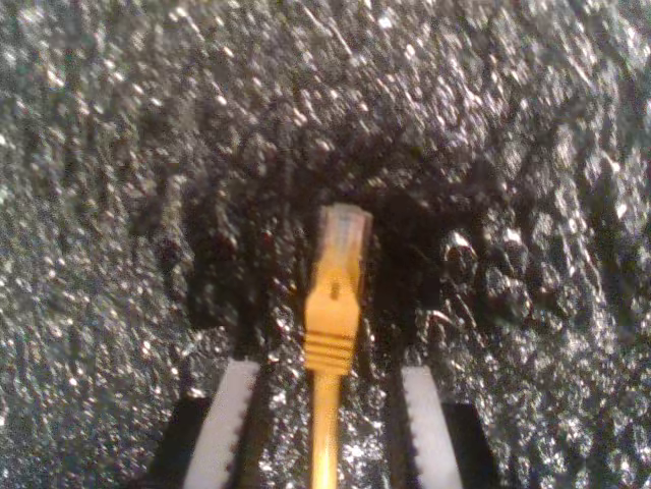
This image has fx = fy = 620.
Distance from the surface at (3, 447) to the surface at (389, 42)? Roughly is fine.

Around 14 centimeters

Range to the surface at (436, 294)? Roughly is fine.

Around 15 centimeters

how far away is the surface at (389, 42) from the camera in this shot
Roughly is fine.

Around 14 centimeters

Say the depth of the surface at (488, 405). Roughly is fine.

Around 17 centimeters

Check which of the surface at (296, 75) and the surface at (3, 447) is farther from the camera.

The surface at (3, 447)

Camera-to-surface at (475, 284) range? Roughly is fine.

Around 15 centimeters

